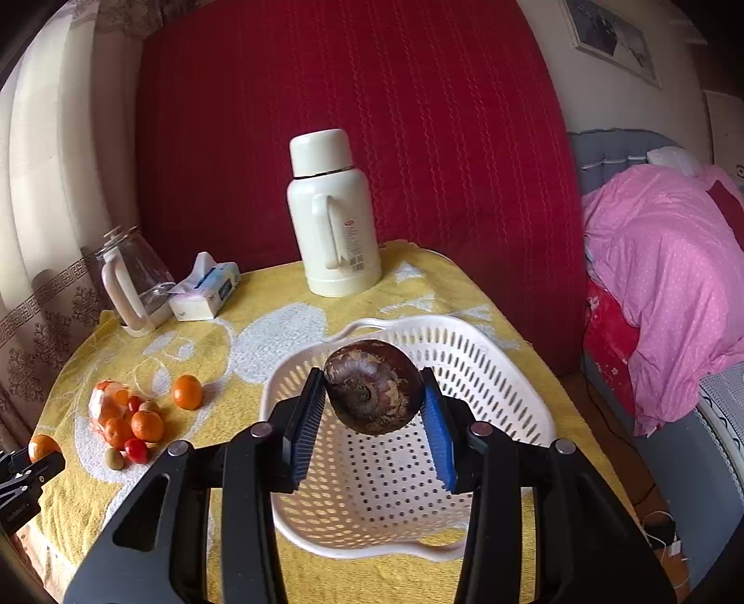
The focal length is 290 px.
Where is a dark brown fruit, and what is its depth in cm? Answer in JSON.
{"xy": [375, 386], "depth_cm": 10.3}
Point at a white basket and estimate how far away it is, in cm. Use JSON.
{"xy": [370, 495], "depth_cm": 17.3}
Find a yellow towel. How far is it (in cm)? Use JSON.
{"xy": [272, 315], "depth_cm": 40.6}
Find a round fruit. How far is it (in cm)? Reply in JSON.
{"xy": [187, 389], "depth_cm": 25.7}
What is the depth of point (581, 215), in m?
0.846
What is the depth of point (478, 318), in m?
0.343
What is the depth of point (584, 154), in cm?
92.4
